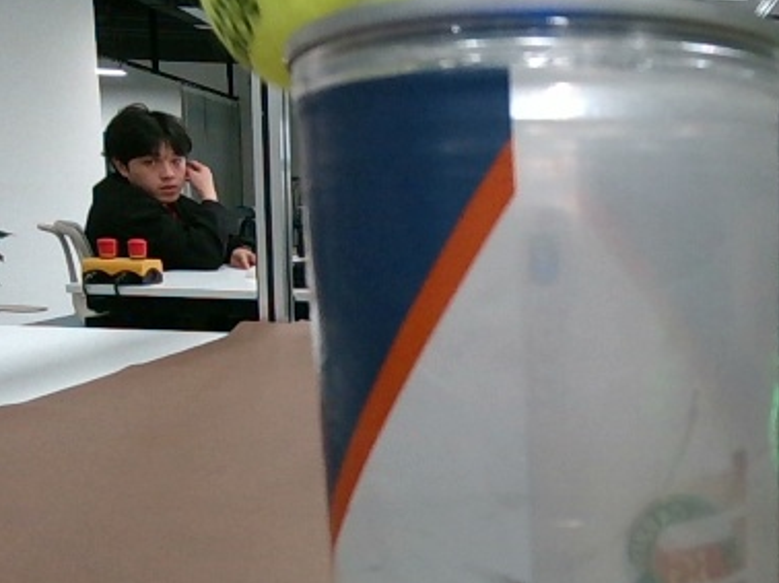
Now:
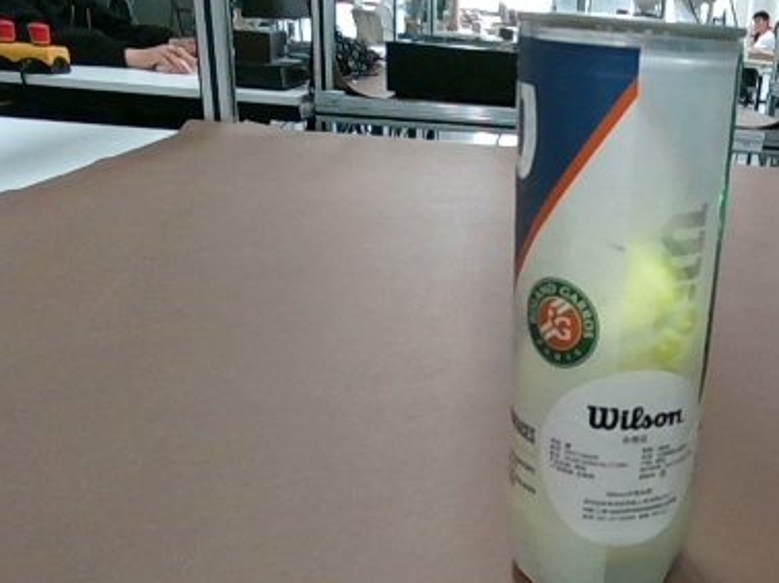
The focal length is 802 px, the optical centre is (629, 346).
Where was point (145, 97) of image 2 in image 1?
[220, 301]
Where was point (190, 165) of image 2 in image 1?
[221, 369]
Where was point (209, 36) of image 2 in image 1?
[268, 243]
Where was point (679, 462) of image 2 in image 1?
out of view
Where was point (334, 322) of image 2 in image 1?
[283, 577]
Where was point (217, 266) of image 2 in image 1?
[175, 495]
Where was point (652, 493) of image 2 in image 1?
out of view
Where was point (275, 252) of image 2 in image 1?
[256, 473]
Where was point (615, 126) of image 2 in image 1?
[476, 273]
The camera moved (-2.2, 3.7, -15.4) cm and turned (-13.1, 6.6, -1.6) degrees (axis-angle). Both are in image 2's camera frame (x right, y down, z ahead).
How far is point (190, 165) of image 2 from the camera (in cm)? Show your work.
In image 1: (221, 369)
Lens distortion: small
Without the rotation = (221, 369) rotated by (13.1, -6.6, 1.6) degrees = (88, 164)
Shift in x = 88 - 190 = -102 px
Pixels from centre = 88 - 629 = -541 px
Depth = (focal length · move right - pixels from centre · move ahead) / shift = (802 · (-2.2) - (-541) · (-15.4)) / (-102) = (-1764.4 - 8331.4) / (-102) = -10095.8 / (-102) = 99.0 cm
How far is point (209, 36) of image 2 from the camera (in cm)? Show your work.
In image 1: (268, 243)
Lens distortion: small
Without the rotation = (268, 243) rotated by (13.1, -6.6, 1.6) degrees = (129, 21)
Shift in x = 129 - 209 = -80 px
Pixels from centre = 129 - 629 = -500 px
Depth = (focal length · move right - pixels from centre · move ahead) / shift = (802 · (-2.2) - (-500) · (-15.4)) / (-80) = (-1764.4 - 7700) / (-80) = -9464.4 / (-80) = 118.3 cm
